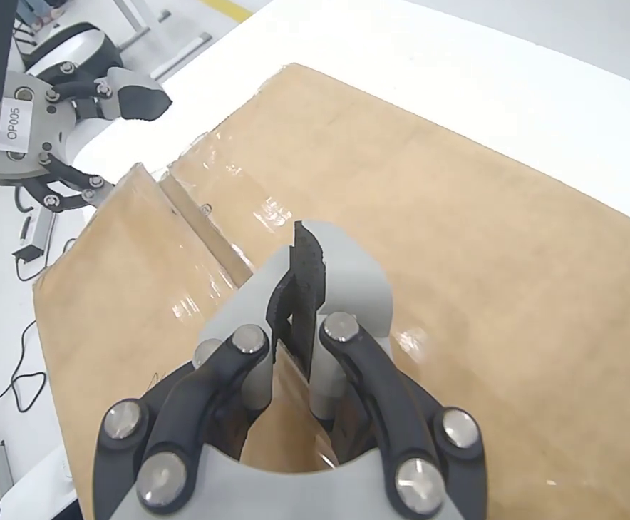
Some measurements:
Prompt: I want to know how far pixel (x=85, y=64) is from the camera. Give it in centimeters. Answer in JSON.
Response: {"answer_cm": 168.0}

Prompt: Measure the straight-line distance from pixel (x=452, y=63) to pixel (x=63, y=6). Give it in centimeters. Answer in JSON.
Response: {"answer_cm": 430.3}

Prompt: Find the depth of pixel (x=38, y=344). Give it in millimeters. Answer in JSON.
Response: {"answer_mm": 1224}

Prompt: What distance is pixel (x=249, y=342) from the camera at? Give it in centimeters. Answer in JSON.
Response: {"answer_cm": 8.2}

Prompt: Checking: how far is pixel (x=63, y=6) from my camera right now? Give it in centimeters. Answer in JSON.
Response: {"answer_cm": 296.3}

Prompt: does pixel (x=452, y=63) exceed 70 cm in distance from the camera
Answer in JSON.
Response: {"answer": false}

